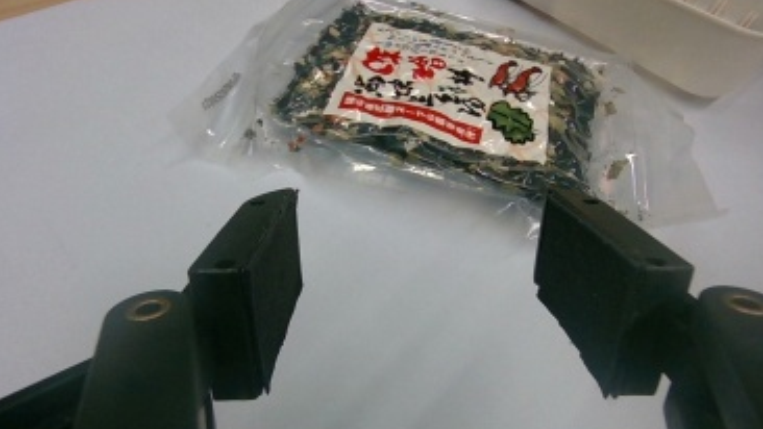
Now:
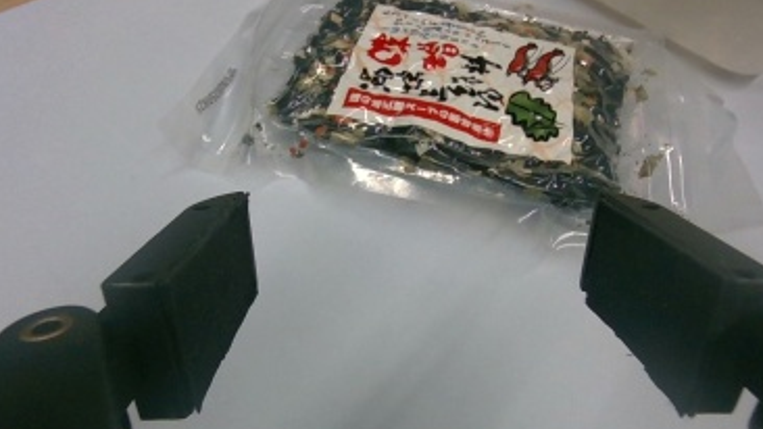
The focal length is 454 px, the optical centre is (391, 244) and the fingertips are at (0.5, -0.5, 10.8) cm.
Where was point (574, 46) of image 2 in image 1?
[551, 66]
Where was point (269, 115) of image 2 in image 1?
[270, 113]
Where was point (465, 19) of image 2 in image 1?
[453, 38]
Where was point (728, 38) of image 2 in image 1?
[688, 62]
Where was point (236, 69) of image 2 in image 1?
[240, 73]
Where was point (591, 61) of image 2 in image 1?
[565, 79]
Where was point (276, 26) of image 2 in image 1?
[278, 37]
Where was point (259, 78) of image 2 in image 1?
[262, 81]
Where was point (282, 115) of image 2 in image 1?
[282, 113]
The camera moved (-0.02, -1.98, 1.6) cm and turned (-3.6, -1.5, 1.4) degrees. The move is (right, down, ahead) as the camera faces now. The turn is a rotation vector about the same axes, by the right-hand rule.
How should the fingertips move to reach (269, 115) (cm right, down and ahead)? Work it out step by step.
Same point in image 1: (270, 113)
Lens distortion: small
With the camera's turn undone = (270, 113) rotated by (3.6, 1.5, -1.4) degrees = (277, 85)
Shift in y = 85 - 115 = -30 px
Pixels from centre = 85 - 244 = -159 px
Depth = (focal length × move down - pixels from centre × move ahead) / shift = (454 × (-1.98) - (-159) × 1.6) / (-30) = (-898.92 - (-254.4)) / (-30) = -644.52 / (-30) = 21.5 cm
Right of the camera = (x - centre x) × depth / focal length = (269 - 391) × 21.5 / 454 = -5.8 cm
Down from the camera = (y - centre y) × depth / focal length = (115 - 244) × 21.5 / 454 = -6.1 cm
From the fingertips = (right, down, depth) - fingertips = (-5.8, -6.1, 21.5) - (0.5, -0.5, 10.8) = (-6.3, -5.6, 10.7) cm
Would the fingertips close on that exact spot? no
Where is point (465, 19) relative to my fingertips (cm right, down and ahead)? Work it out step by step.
Same point in image 1: (453, 38)
Lens distortion: small
With the camera's turn undone = (453, 38) rotated by (3.6, 1.5, -1.4) degrees = (462, 0)
Shift in y = 0 - 19 = -19 px
Pixels from centre = 0 - 244 = -244 px
Depth = (focal length × move down - pixels from centre × move ahead) / shift = (454 × (-1.98) - (-244) × 1.6) / (-19) = (-898.92 - (-390.4)) / (-19) = -508.52 / (-19) = 26.8 cm
Right of the camera = (x - centre x) × depth / focal length = (465 - 391) × 26.8 / 454 = 4.4 cm
Down from the camera = (y - centre y) × depth / focal length = (19 - 244) × 26.8 / 454 = -13.3 cm
From the fingertips = (right, down, depth) - fingertips = (4.4, -13.3, 26.8) - (0.5, -0.5, 10.8) = (3.9, -12.8, 16.0) cm
Would the fingertips close on that exact spot? no
